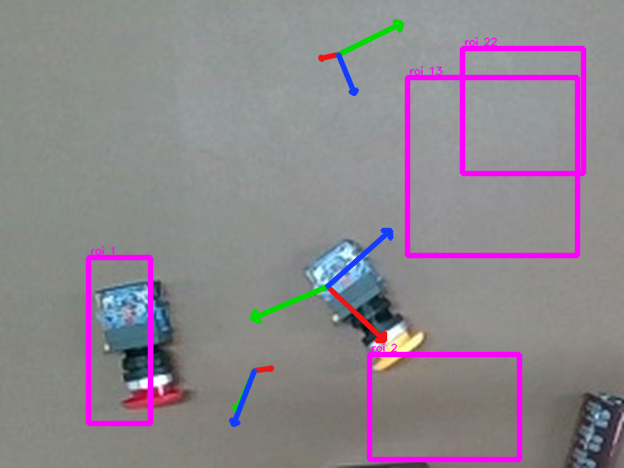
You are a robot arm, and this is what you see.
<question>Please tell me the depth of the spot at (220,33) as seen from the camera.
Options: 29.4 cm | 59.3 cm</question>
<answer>59.3 cm</answer>
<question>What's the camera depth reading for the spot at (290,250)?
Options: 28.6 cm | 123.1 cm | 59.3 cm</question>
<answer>59.3 cm</answer>
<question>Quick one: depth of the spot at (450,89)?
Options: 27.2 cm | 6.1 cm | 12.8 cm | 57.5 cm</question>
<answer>57.5 cm</answer>
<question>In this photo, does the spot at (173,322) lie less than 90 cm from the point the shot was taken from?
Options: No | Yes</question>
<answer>Yes</answer>
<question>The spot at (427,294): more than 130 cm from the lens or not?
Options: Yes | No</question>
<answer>No</answer>
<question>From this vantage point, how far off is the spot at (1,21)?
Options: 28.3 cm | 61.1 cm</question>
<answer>61.1 cm</answer>
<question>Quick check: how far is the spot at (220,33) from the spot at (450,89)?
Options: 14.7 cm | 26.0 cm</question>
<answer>14.7 cm</answer>
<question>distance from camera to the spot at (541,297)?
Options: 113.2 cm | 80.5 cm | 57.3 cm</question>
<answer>57.3 cm</answer>
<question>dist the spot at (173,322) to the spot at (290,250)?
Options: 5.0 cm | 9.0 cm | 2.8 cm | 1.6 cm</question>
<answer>9.0 cm</answer>
